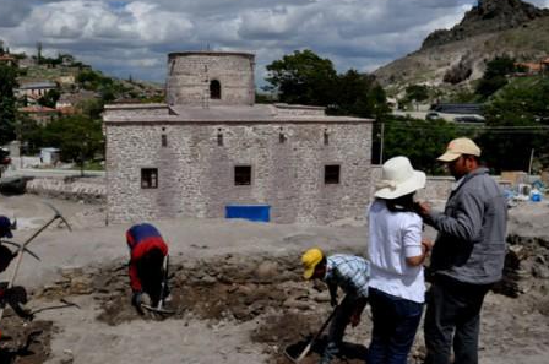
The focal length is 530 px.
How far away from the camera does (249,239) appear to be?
11.8 m

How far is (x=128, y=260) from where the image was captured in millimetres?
9640

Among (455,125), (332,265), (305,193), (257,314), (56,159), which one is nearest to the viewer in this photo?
(332,265)

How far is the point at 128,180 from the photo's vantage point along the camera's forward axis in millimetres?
19511

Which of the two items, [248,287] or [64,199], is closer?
[248,287]

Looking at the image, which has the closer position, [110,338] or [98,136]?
[110,338]

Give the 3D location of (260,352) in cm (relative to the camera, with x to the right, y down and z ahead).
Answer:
(-19, 228, 701)

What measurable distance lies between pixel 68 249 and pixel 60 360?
4006 millimetres

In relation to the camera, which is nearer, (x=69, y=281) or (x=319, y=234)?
(x=69, y=281)

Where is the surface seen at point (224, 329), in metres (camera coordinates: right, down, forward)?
(-0.78, 2.30, 8.15)

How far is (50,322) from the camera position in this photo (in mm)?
7761

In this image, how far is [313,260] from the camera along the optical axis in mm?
5601

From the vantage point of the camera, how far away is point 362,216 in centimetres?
2215

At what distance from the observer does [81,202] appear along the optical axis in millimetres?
32668

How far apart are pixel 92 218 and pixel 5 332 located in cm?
1644

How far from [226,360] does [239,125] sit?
13.9 metres

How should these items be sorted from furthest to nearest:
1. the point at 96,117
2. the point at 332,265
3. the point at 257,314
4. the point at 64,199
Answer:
the point at 96,117
the point at 64,199
the point at 257,314
the point at 332,265

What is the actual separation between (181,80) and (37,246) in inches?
624

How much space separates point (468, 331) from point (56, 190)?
1328 inches

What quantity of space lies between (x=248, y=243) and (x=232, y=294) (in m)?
1.94

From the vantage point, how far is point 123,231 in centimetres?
1197

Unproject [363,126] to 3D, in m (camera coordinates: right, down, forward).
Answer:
(3.56, -2.22, 21.78)

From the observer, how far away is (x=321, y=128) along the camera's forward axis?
68.9 ft
